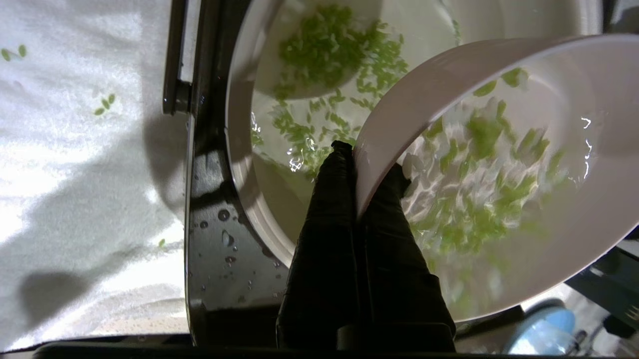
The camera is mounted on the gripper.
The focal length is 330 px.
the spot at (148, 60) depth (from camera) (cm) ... 28
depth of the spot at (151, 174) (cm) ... 32
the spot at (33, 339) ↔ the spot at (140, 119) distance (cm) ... 25
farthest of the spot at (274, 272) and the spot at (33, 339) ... spot at (33, 339)
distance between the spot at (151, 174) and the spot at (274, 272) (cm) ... 19
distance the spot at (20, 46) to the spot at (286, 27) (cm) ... 20
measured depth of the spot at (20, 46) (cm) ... 24
